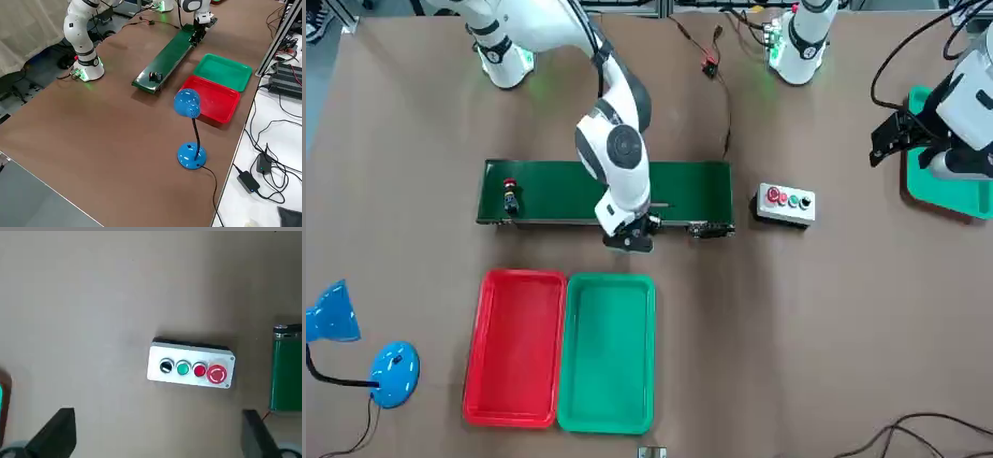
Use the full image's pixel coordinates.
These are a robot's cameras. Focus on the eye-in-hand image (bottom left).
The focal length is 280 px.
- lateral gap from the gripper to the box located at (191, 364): 1.3 inches right.
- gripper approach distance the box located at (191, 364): 15.6 inches.
